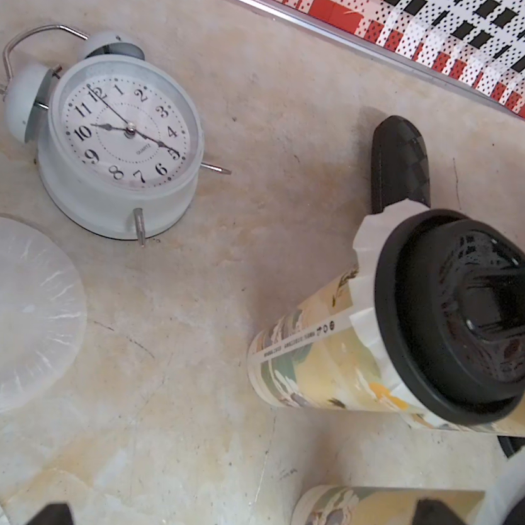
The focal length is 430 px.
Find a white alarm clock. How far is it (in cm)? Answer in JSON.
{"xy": [111, 121], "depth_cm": 29.1}
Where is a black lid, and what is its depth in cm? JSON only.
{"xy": [459, 286], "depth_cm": 17.3}
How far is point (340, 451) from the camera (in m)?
0.338
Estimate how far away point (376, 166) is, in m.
0.423
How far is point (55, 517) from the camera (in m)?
0.088
